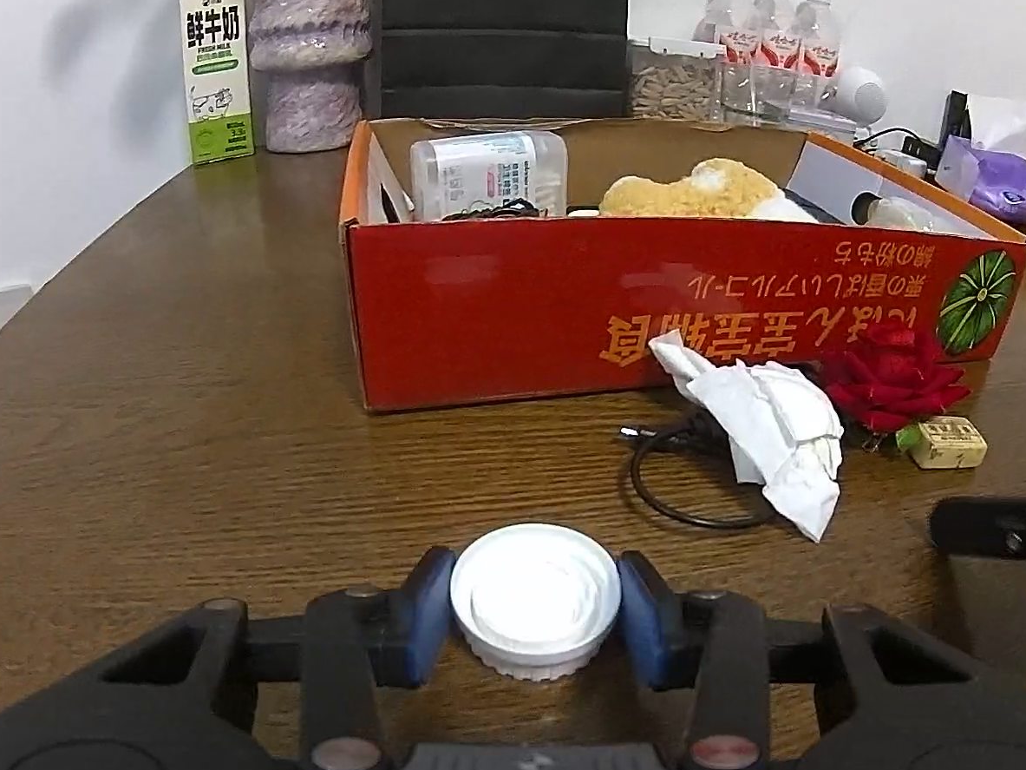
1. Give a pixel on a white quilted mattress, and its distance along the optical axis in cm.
I can't answer that: there isn't a white quilted mattress in the photo.
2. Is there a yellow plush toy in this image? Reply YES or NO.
YES
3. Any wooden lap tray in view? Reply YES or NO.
NO
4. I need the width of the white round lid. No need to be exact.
Something like 4 centimetres.
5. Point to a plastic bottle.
(485, 173)
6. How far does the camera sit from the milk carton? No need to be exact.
Roughly 57 centimetres from the viewpoint.
